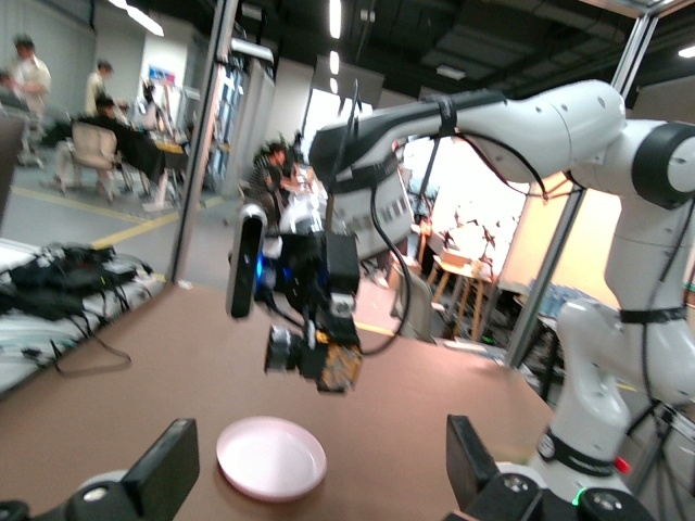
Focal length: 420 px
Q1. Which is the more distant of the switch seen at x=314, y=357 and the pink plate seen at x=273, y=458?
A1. pink plate

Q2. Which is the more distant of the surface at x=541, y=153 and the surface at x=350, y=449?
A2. surface at x=350, y=449

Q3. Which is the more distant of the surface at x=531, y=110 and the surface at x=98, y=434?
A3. surface at x=98, y=434

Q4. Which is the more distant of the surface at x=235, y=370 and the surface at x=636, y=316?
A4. surface at x=235, y=370

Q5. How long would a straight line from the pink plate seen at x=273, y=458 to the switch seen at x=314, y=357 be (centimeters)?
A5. 38.8

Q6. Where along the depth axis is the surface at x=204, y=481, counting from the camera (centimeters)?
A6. 64.2

